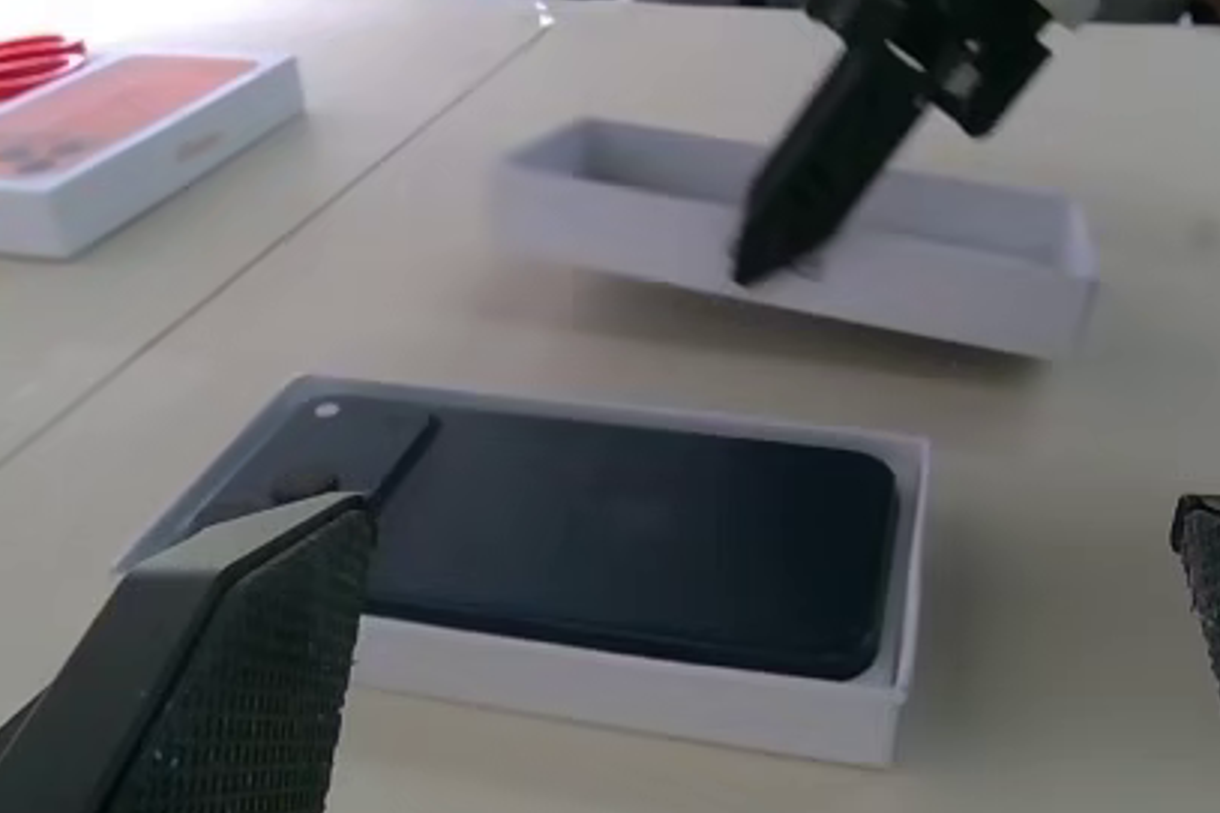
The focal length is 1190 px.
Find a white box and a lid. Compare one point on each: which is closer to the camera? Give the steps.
White box: pixel (607, 670), depth ~ 23.3 cm
Lid: pixel (906, 259), depth ~ 32.2 cm
Compare the depths: 23.3 < 32.2
Closer to the camera: white box
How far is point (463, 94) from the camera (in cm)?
58.9
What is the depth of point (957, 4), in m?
0.276
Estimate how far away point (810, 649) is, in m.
0.228
